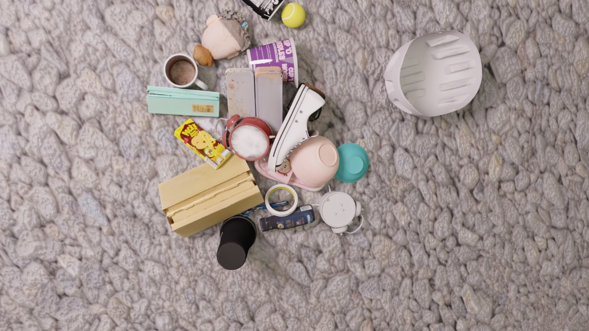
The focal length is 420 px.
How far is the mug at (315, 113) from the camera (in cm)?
118.7
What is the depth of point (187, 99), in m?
1.082
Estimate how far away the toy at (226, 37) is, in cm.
112.0
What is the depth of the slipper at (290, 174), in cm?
121.1
